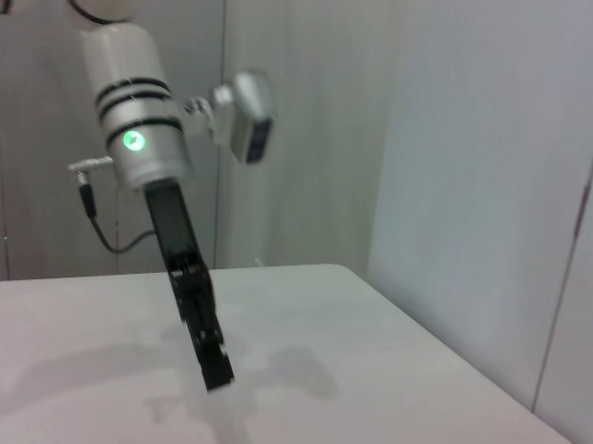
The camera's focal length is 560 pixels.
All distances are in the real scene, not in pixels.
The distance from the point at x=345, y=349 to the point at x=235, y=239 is 1.19 m.
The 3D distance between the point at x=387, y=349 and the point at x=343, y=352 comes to 0.06 m.
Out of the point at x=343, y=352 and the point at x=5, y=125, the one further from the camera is the point at x=5, y=125.
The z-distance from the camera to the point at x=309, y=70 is 1.23 m.
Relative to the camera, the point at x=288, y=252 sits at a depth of 1.35 m.
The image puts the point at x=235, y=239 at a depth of 1.80 m.
